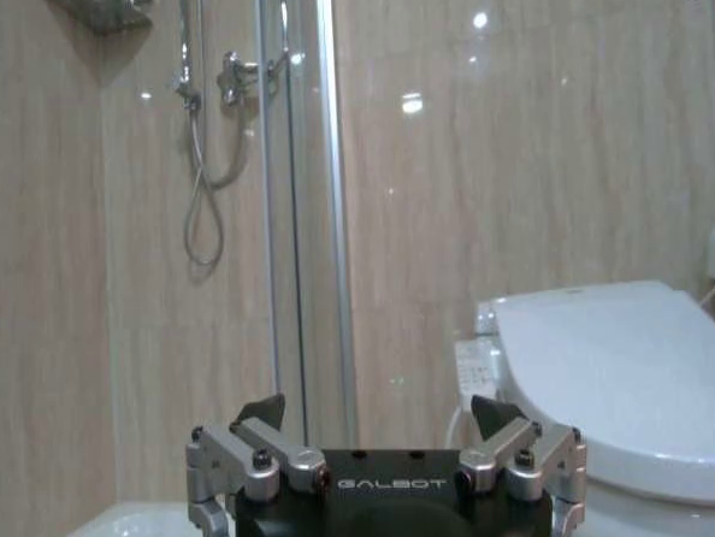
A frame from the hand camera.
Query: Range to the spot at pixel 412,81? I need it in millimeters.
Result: Roughly 1198 mm
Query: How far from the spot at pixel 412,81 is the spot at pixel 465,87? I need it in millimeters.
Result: Roughly 158 mm
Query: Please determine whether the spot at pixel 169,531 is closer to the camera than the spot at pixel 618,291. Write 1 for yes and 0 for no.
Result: 0
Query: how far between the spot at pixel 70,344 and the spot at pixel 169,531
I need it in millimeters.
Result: Roughly 528 mm
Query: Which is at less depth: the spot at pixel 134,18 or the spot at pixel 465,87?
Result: The spot at pixel 465,87
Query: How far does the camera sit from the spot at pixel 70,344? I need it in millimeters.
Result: Roughly 1202 mm
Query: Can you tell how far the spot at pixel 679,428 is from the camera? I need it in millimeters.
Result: Roughly 474 mm
